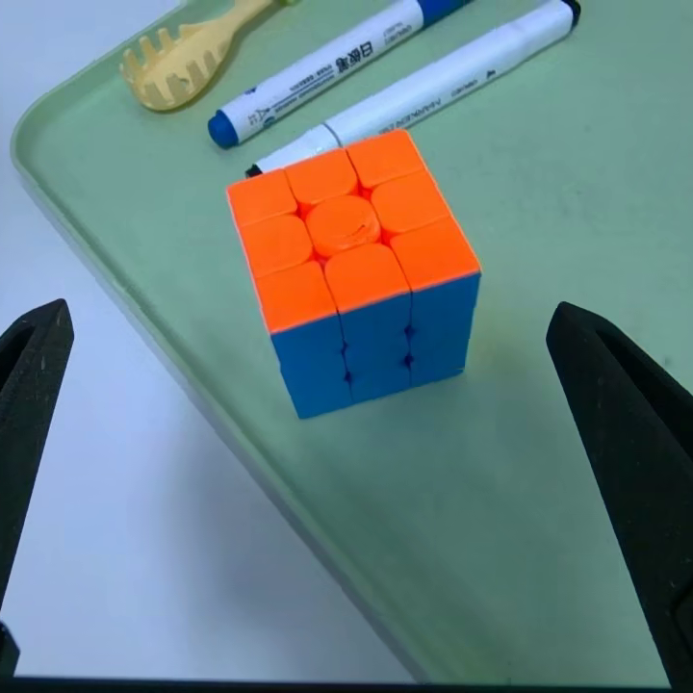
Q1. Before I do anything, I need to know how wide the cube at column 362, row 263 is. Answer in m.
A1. 0.054 m

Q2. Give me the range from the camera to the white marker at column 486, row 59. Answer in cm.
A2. 24.7 cm

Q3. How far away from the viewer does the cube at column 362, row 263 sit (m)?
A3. 0.159 m

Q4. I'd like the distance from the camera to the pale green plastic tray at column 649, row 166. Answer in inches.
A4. 8.9 in

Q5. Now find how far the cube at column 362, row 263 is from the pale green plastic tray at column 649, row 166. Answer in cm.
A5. 14.1 cm

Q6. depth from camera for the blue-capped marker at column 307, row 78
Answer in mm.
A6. 263 mm

